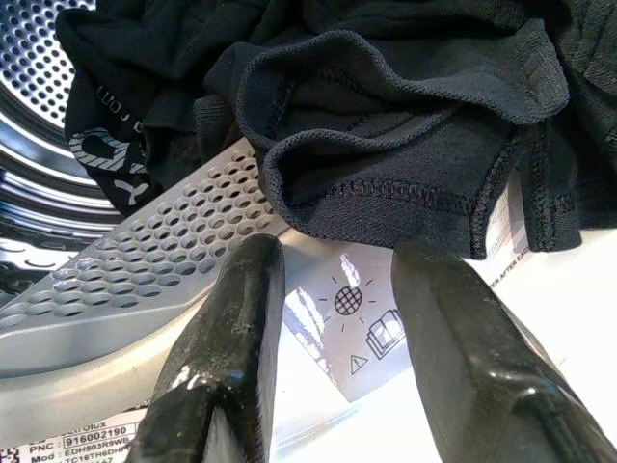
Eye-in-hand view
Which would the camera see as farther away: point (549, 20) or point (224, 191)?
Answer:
point (224, 191)
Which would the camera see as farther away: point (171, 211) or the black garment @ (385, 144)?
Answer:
point (171, 211)
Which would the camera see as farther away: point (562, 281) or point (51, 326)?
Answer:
point (562, 281)
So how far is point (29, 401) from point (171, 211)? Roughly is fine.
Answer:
87 mm
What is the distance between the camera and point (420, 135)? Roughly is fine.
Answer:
114 mm
